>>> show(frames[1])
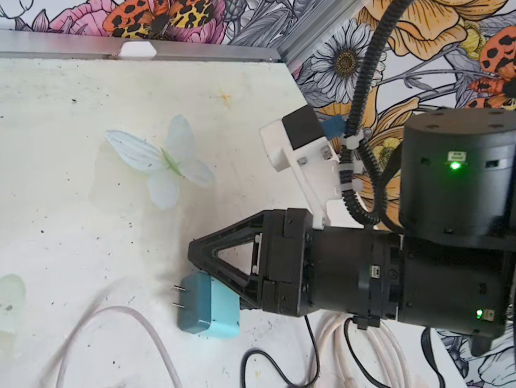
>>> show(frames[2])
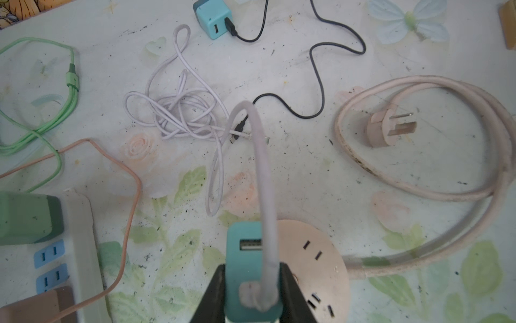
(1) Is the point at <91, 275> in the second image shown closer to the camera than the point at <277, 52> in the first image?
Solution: Yes.
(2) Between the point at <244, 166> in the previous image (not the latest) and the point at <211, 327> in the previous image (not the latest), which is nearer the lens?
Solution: point at <211, 327> in the previous image (not the latest)
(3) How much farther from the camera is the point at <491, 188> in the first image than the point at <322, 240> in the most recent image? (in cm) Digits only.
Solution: 3.7
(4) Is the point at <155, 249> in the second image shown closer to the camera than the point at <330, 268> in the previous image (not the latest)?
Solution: Yes.
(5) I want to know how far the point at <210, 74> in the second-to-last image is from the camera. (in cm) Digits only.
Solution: 45.6
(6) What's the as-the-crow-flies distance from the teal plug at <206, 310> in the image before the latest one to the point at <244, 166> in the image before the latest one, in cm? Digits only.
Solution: 19.5
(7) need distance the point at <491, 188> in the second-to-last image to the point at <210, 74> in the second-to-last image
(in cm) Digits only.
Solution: 34.0
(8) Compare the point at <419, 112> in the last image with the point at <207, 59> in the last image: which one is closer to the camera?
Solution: point at <419, 112> in the last image
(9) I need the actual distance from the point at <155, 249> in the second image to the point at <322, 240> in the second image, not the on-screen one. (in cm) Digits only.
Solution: 18.0
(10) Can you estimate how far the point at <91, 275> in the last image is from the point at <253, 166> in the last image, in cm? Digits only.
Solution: 20.4
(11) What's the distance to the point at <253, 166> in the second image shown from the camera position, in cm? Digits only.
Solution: 21.7
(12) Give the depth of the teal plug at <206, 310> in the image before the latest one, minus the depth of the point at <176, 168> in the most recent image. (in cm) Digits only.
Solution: 4.3
